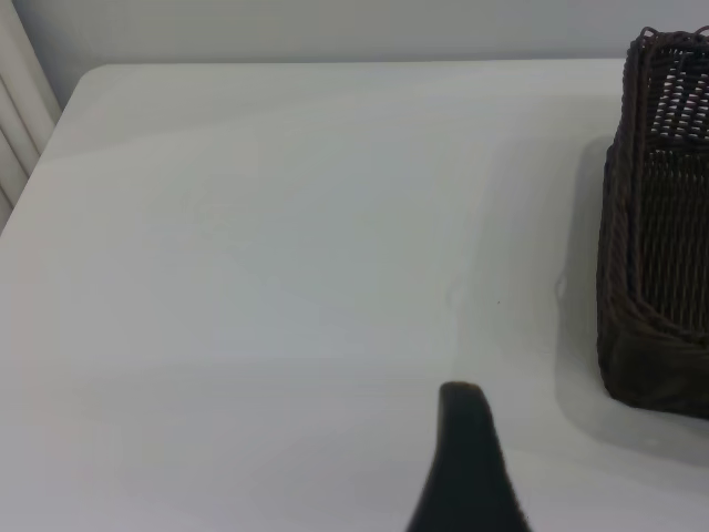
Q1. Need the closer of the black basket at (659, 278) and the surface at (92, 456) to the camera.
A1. The surface at (92, 456)

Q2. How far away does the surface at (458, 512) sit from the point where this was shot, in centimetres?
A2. 8.4cm

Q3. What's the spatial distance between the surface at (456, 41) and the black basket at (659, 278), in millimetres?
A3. 334mm

